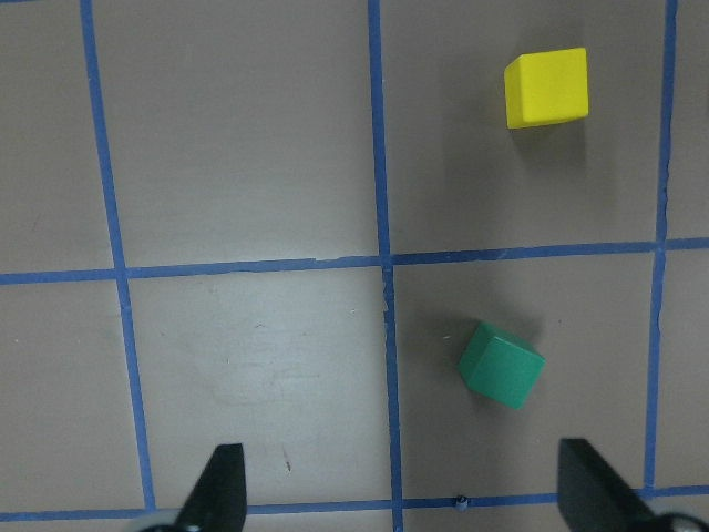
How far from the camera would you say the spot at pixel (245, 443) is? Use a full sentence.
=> The depth of the spot at pixel (245, 443) is 489 mm.
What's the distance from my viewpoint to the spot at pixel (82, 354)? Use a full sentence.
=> The camera is separated from the spot at pixel (82, 354) by 477 mm.
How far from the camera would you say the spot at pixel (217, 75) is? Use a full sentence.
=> The spot at pixel (217, 75) sits 434 mm from the camera.
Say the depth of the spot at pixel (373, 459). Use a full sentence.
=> From where the picture was taken, the spot at pixel (373, 459) is about 490 mm away.
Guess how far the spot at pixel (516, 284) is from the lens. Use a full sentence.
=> The camera is separated from the spot at pixel (516, 284) by 459 mm.
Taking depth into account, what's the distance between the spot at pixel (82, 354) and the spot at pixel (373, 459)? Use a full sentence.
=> The 3D distance between the spot at pixel (82, 354) and the spot at pixel (373, 459) comes to 290 mm.
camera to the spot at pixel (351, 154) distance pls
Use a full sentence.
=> The range from the camera to the spot at pixel (351, 154) is 443 mm.
